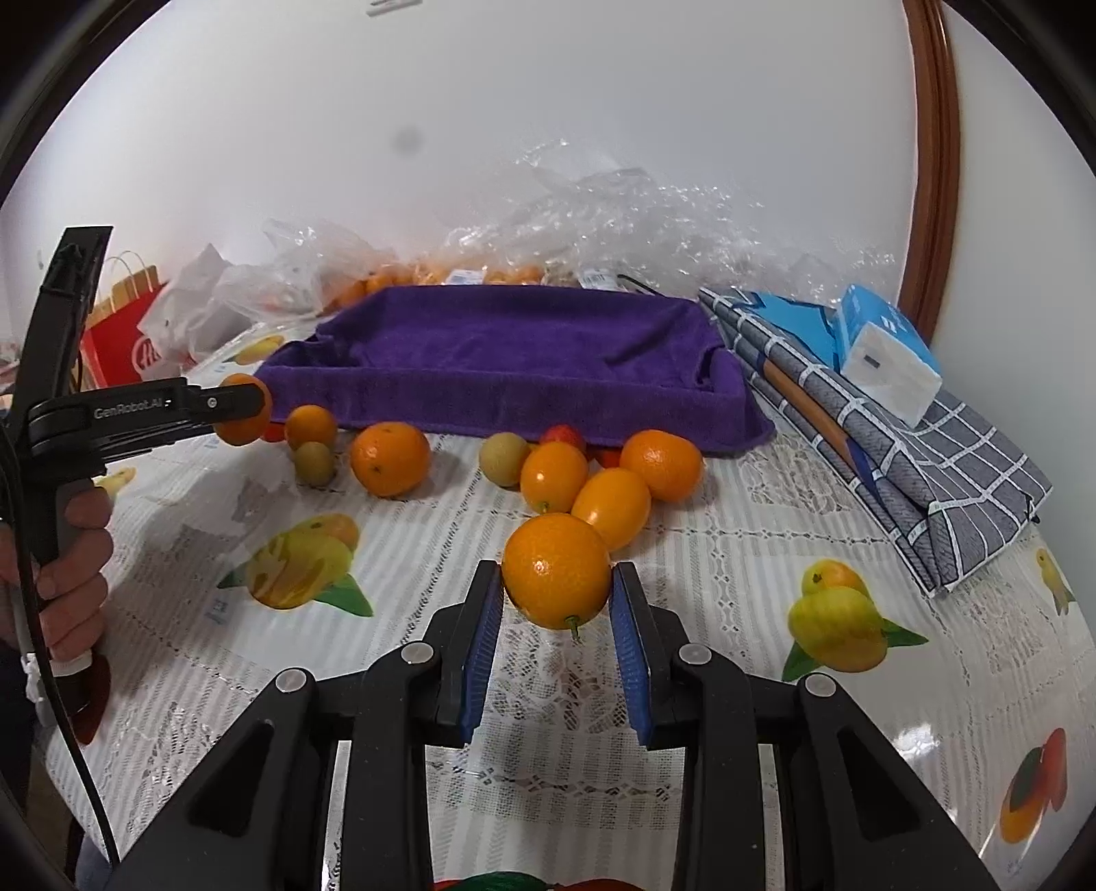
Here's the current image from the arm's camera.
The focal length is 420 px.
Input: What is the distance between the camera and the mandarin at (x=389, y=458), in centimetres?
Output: About 19.1 centimetres from the camera.
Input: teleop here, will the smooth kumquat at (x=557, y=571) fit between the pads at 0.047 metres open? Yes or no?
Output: Yes.
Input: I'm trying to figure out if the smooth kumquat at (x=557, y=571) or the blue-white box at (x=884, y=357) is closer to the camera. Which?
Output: That's the smooth kumquat.
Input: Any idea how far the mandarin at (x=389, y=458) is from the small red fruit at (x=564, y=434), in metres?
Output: Straight line: 0.088 metres.
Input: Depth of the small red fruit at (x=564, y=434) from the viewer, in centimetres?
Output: Maybe 21.4 centimetres.
